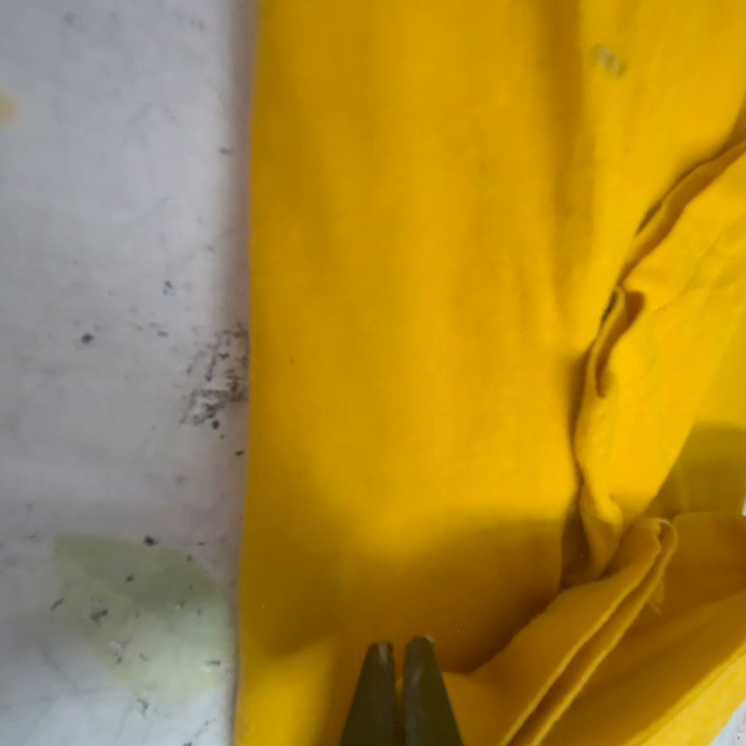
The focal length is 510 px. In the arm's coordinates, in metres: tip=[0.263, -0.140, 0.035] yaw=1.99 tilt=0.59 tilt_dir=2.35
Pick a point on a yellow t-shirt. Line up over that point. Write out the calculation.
Yellow t-shirt: at (561, 146)
Going straight down, the gripper lands at: (349, 614)
Error right in the picture ≈ 0.036 m
Error up in the picture ≈ 0.088 m
Picture right, in the arm's axes = (cos(yaw), sin(yaw)) = (cos(1.99), sin(1.99)) = (-0.407, 0.913)
Picture up, in the arm's axes = (-sin(yaw), cos(yaw)) = (-0.913, -0.407)
Move = error right × picture right + error up × picture up = 0.036 × (-0.407, 0.913) + 0.088 × (-0.913, -0.407) = (-0.095, -0.003) m
New position = tip + move = (0.263, -0.140) + (-0.095, -0.003) = (0.168, -0.143) m
Length of the move = √((-0.095)² + (-0.003)²) = 0.095 m
Lined up before moving (within 0.02 m)? 0.095 ≥ 0.02, so no
